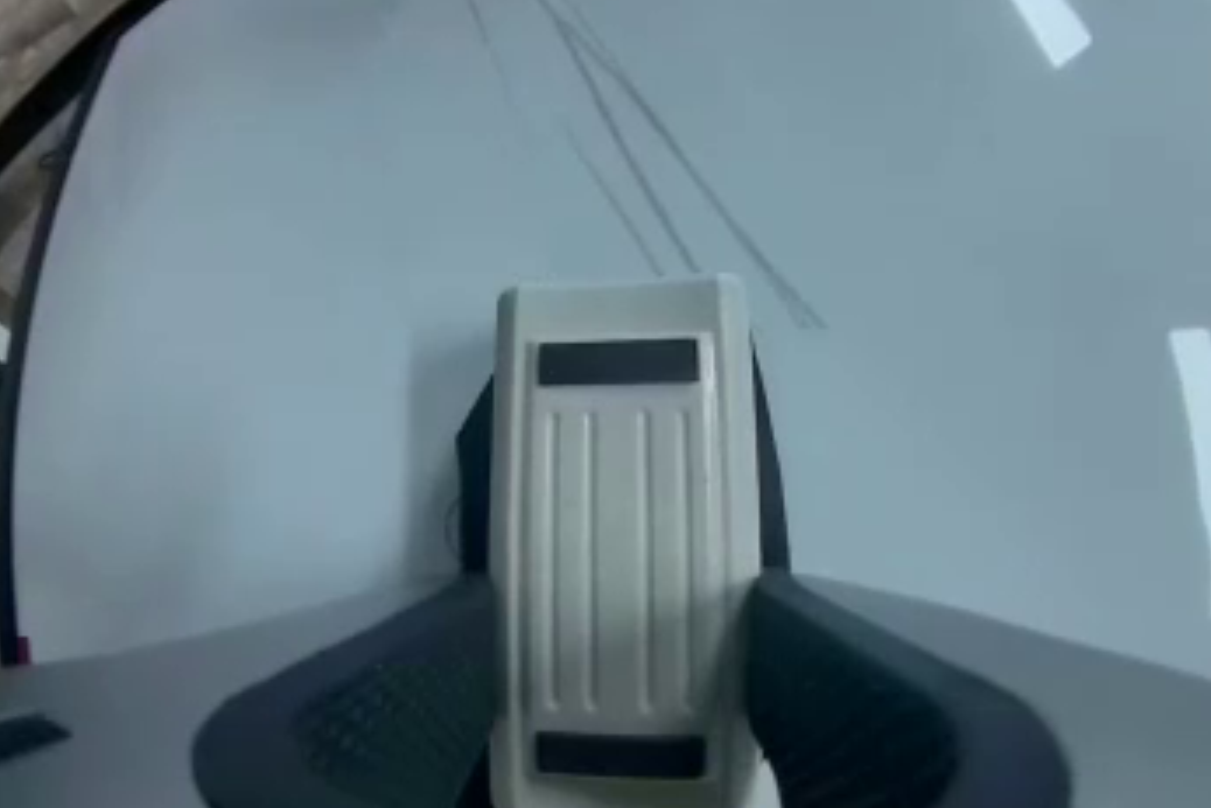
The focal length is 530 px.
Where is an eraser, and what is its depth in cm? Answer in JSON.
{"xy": [614, 550], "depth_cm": 9.3}
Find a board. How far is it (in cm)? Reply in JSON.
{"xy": [1062, 348], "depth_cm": 11.5}
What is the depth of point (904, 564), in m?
0.107
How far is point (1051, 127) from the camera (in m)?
0.137
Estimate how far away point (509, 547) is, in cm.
9.5
